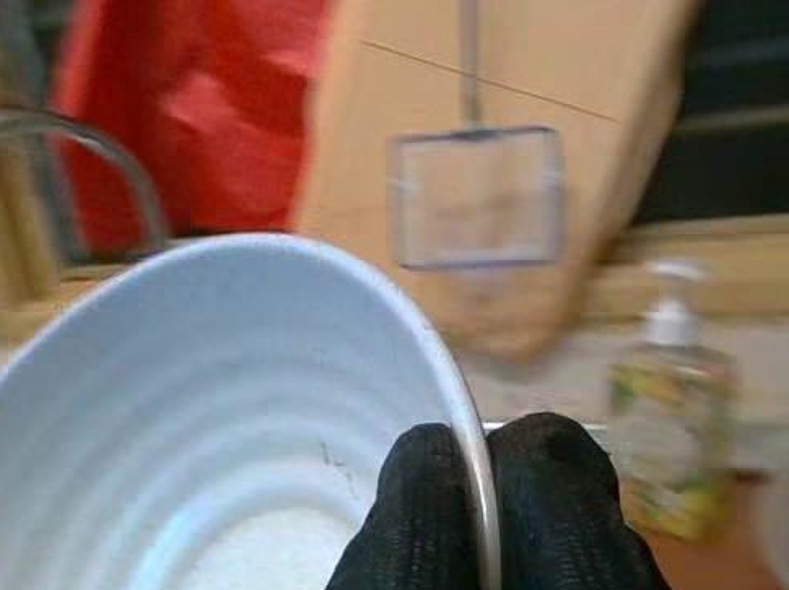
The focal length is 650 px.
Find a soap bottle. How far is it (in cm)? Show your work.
Pixel: (672, 394)
Edge pixels: (673, 260), (673, 533)
Size in the image = 533 - 260 = 273 px
Real size ~ 18.1 cm
Distance from the camera = focal length * real size / size in the image = 650 * 18.1 / 273 = 43.1 cm
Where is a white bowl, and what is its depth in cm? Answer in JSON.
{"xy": [134, 519], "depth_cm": 17.2}
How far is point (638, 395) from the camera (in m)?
0.432
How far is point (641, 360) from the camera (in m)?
0.431
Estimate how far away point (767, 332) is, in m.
0.507
